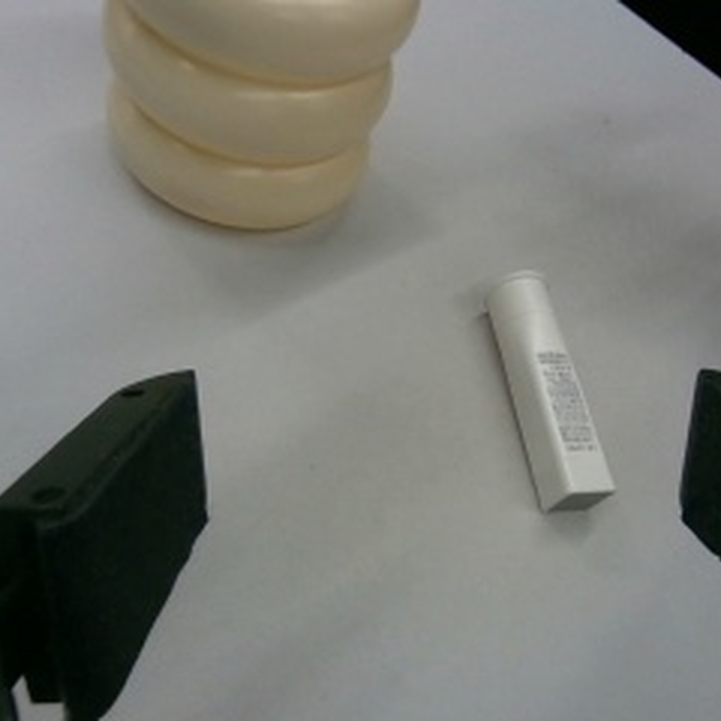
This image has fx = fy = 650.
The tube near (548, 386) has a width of 0.025 metres.
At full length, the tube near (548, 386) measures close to 0.092 metres.
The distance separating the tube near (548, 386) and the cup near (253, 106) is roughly 0.135 metres.
